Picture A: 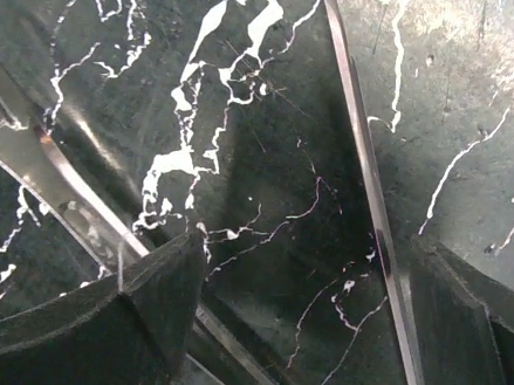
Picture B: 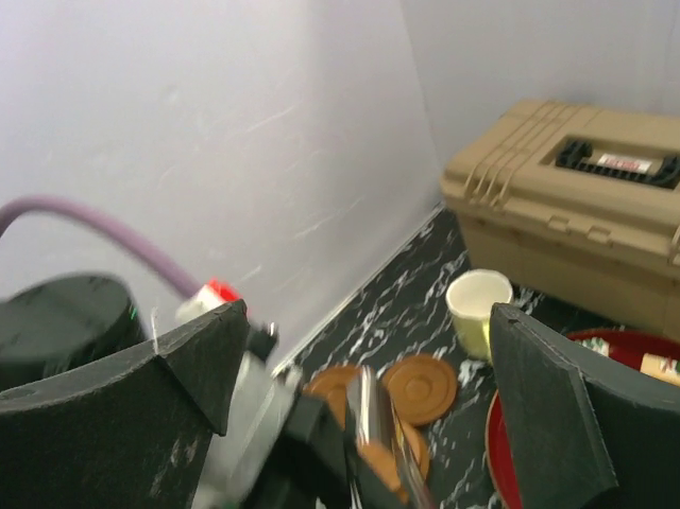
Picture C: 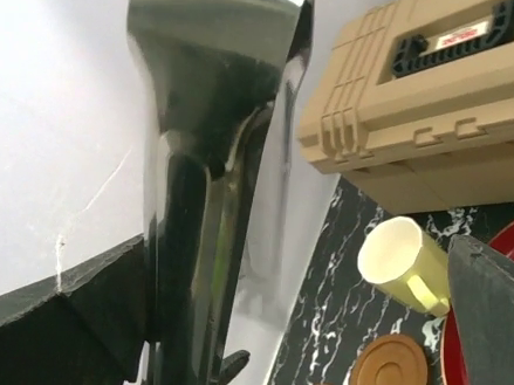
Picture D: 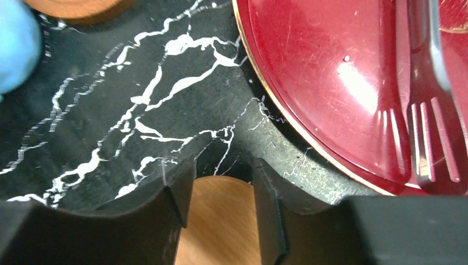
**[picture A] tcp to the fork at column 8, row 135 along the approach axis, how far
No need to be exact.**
42 mm.

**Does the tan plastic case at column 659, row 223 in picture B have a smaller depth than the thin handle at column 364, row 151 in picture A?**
No.

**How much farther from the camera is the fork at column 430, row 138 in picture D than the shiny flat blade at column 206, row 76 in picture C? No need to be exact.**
43 mm.

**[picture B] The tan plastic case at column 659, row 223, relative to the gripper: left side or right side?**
Right.

